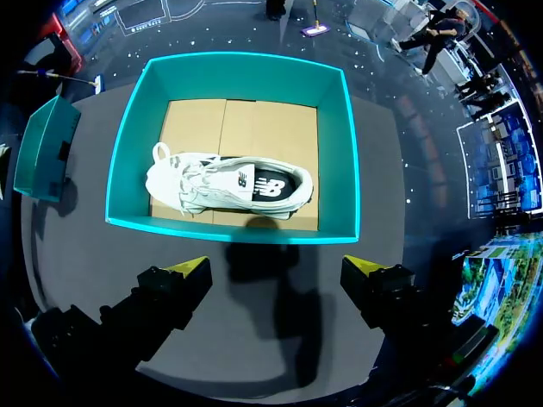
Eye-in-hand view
- The point at (302, 196) is how far from the camera?
Options: 5.1 cm | 24.3 cm | 2.4 cm | 11.2 cm
- 24.3 cm
- The white shoe at (228, 185) is how far from the camera?
Options: 14.9 cm | 25.2 cm | 42.6 cm | 72.2 cm
- 25.2 cm
- The point at (291, 216) is how far from the camera?
Options: 141.1 cm | 35.8 cm | 56.6 cm | 89.3 cm
- 35.8 cm
- The point at (122, 254) is how far from the camera?
Options: 30.3 cm | 3.3 cm | 6.9 cm | 14.5 cm
- 30.3 cm
- The point at (206, 96) is how far from the camera?
Options: 354.7 cm | 161.3 cm | 33.4 cm | 73.4 cm
- 33.4 cm
